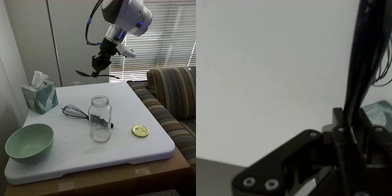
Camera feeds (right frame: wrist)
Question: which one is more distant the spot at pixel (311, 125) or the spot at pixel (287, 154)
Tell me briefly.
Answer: The more distant is the spot at pixel (311, 125).

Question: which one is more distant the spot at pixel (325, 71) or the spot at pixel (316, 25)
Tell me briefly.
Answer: The more distant is the spot at pixel (325, 71).

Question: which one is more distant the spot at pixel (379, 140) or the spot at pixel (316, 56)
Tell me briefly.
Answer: The more distant is the spot at pixel (316, 56).

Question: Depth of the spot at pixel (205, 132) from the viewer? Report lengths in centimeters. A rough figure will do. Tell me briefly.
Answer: Somewhere near 35cm.

